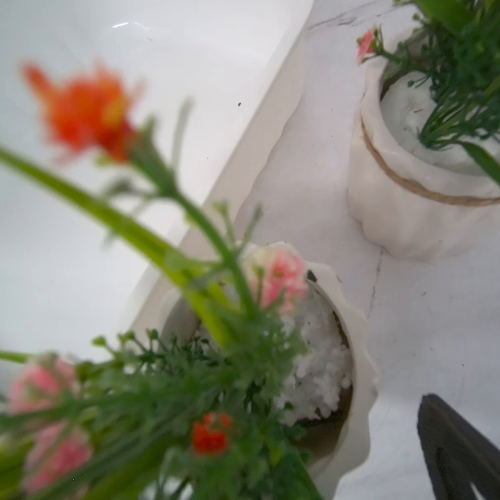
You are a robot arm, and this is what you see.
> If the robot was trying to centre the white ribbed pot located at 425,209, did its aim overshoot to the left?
yes
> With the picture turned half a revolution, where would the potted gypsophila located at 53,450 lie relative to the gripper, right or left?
right
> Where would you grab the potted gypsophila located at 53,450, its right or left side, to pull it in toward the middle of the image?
right
